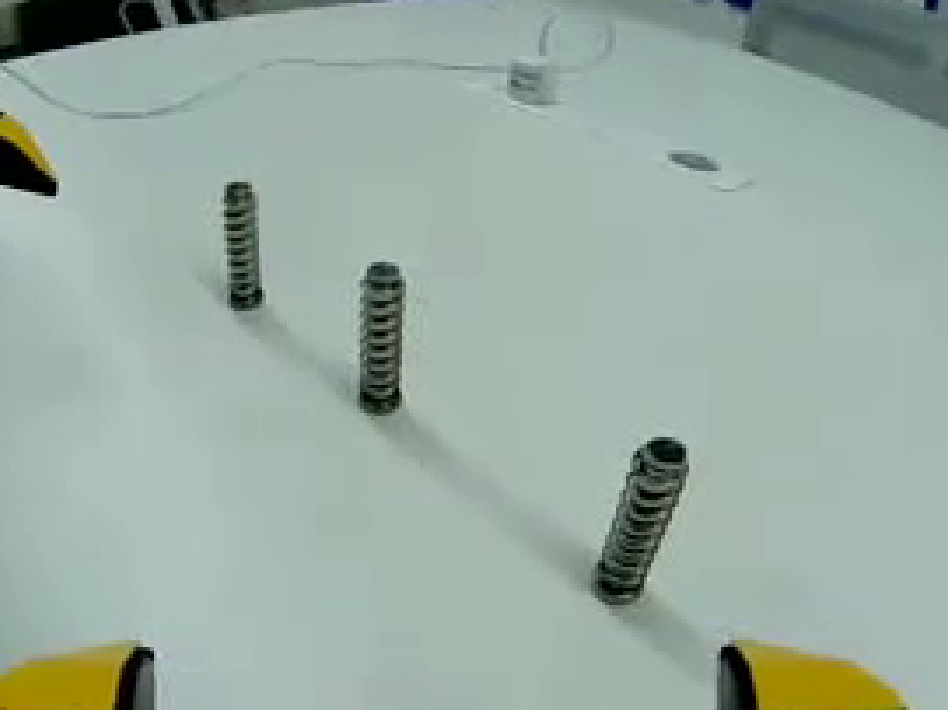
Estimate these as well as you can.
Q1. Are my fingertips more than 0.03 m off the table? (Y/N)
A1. Y

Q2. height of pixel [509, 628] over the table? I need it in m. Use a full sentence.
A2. Pixel [509, 628] is 0.000 m above the table.

